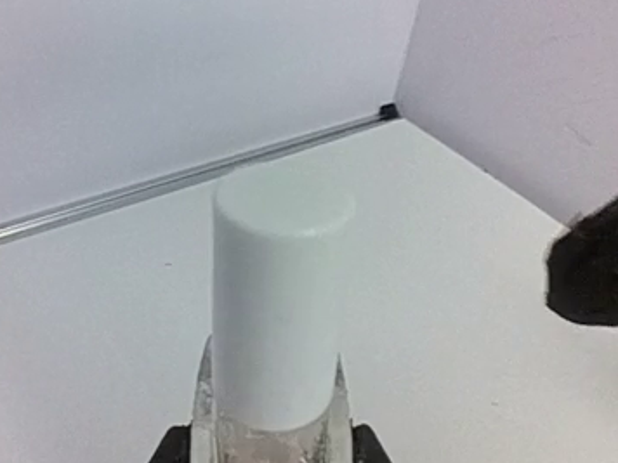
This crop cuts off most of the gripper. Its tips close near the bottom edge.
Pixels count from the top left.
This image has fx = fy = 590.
Of the small bottle at column 273, row 422 and the white cap at column 280, row 217, the one with less distance to the fingertips is the small bottle.
